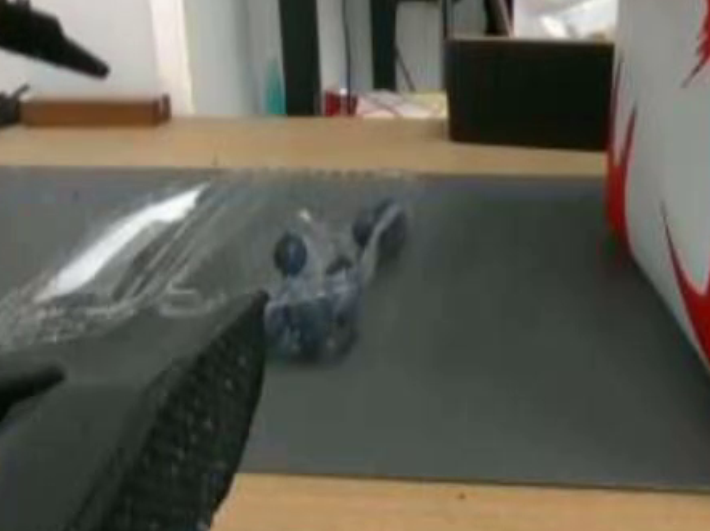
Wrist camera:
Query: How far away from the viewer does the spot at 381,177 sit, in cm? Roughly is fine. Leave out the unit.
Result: 69
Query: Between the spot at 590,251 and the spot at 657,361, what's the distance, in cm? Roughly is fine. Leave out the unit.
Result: 15
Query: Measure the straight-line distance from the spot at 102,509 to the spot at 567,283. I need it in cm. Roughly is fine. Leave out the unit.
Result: 40
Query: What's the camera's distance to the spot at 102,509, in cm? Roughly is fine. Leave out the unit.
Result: 8
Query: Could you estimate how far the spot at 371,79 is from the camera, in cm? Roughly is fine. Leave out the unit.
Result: 157
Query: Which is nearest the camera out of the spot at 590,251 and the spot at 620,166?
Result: spot at 620,166
